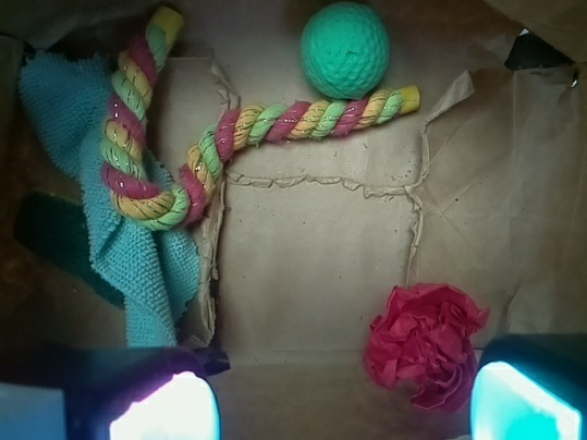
The estimated distance from the paper bag at (316, 248) to the green ball at (345, 50) is 4.0 inches.
The green ball at (345, 50) is approximately 1.6 inches in width.
The teal cloth at (114, 222) has a depth from the camera of 6.1 inches.
Ranking the green ball at (345, 50) and the paper bag at (316, 248) by depth, the farther comes out as the paper bag.
